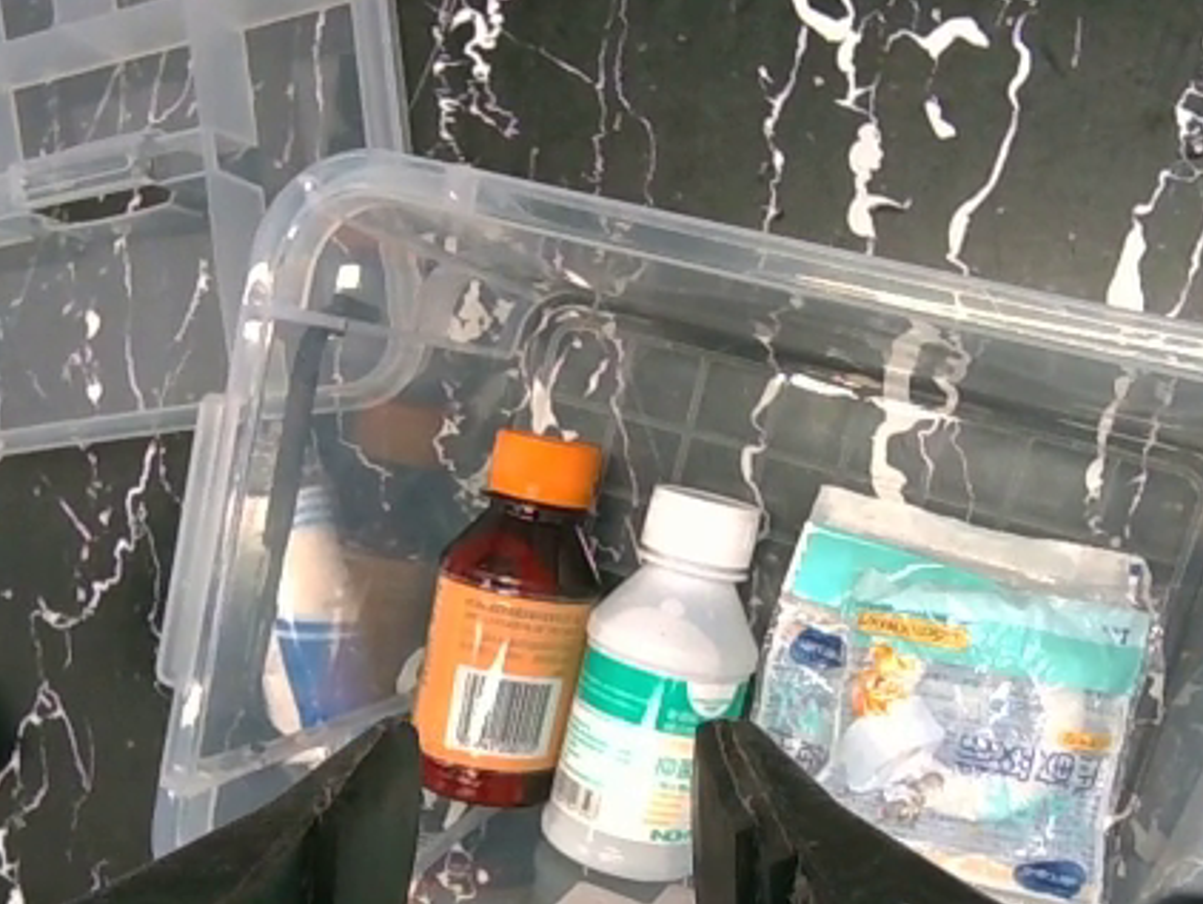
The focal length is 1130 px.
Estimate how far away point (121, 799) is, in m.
0.391
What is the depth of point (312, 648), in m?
0.266
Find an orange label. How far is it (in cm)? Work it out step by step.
Position in the image: (503, 665)
Opposite edges: (483, 767), (514, 596)
Apparent span = sqrt((514 - 483)**2 + (767 - 596)**2) = 174 px
Physical span ~ 4.6 cm
Distance = focal length * physical span / apparent span = 1130 * 4.6 / 174 = 29.9 cm
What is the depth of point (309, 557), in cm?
25.4
